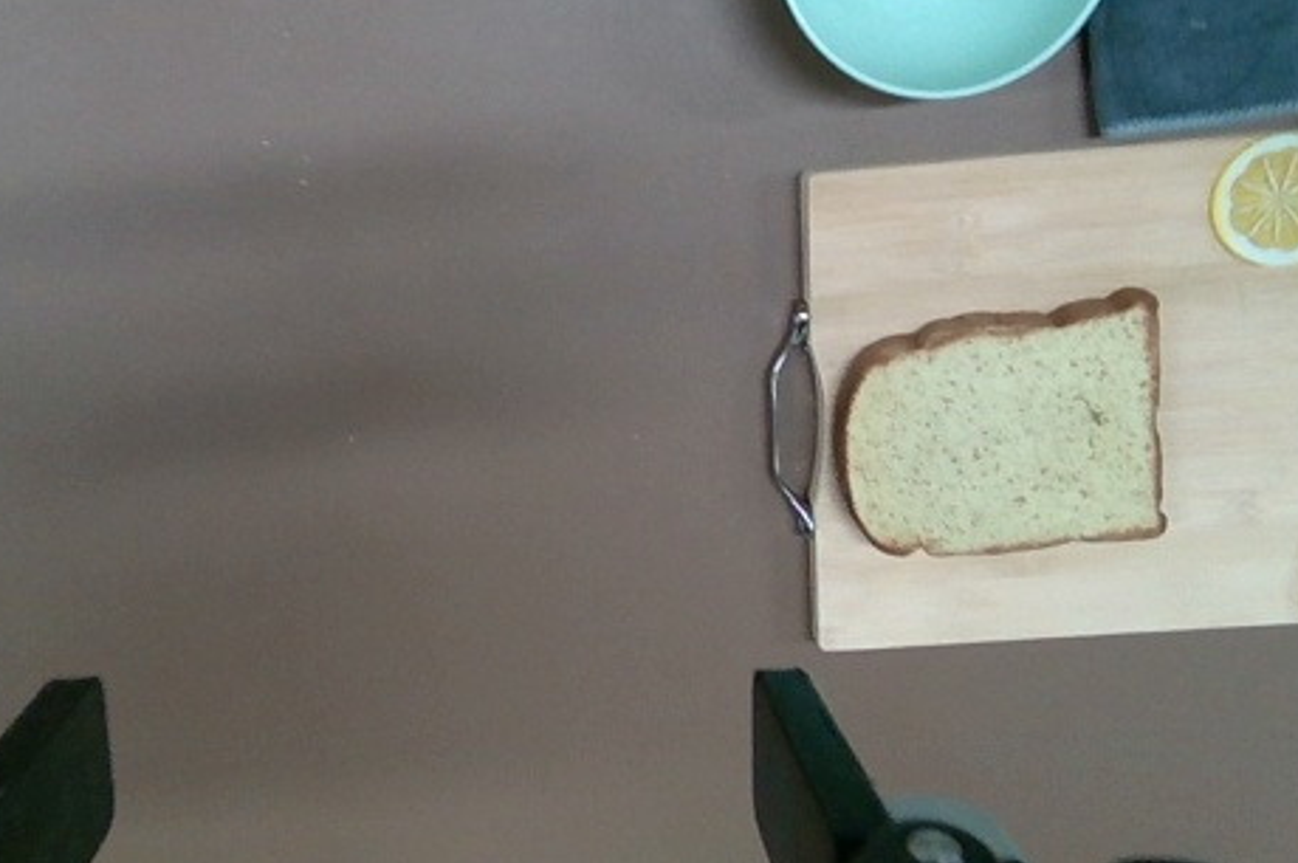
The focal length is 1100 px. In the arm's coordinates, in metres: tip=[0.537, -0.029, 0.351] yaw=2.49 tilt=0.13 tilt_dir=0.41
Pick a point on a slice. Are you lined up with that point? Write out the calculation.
Slice: pixel (991, 430)
Spot straight below the gripper: (521, 251)
Error right in the picture ≈ 0.212 m
Error up in the picture ≈ -0.077 m
Picture right, in the arm's axes = (cos(yaw), sin(yaw)) = (cos(2.49), sin(2.49)) = (-0.795, 0.606)
Picture up, in the arm's axes = (-sin(yaw), cos(yaw)) = (-0.606, -0.795)
Move = error right · picture right + error up · picture up = 0.212 · (-0.795, 0.606) + (-0.077) · (-0.606, -0.795) = (-0.122, 0.190) m
Goal = tip + move = (0.537, -0.029) + (-0.122, 0.190) = (0.415, 0.161) m
Distance to move = √((-0.122)² + 0.190²) = 0.226 m
Lined up (within 0.02 m)? 0.226 ≥ 0.02, so no
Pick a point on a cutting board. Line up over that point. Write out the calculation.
Cutting board: pixel (910, 246)
Spot straight below the gripper: (521, 251)
Error right in the picture ≈ 0.175 m
Error up in the picture ≈ 0.004 m
Picture right, in the arm's axes = (cos(yaw), sin(yaw)) = (cos(2.49), sin(2.49)) = (-0.795, 0.606)
Picture up, in the arm's axes = (-sin(yaw), cos(yaw)) = (-0.606, -0.795)
Move = error right · picture right + error up · picture up = 0.175 · (-0.795, 0.606) + 0.004 · (-0.606, -0.795) = (-0.142, 0.103) m
Goal = tip + move = (0.537, -0.029) + (-0.142, 0.103) = (0.395, 0.074) m
Distance to move = √((-0.142)² + 0.103²) = 0.175 m
Lined up to begin with (within 0.02 m)? 0.175 ≥ 0.02, so no
